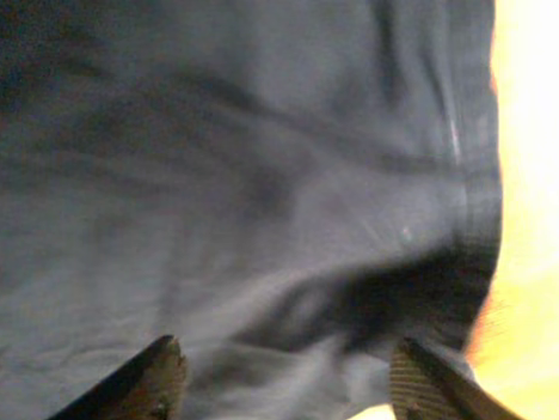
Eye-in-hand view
Operator: For the gripper to line up with the grey garment near (202, 168), what vertical move in the gripper's own frame is needed, in millimetres?
Robot: 22 millimeters up
Operator: Would you say the grey garment near (202, 168) is left or right of the gripper?
Robot: Left
Operator: How far ahead, along the approach direction, is the grey garment near (202, 168) from the gripper fingers, in millimetres?
Robot: 80 millimeters
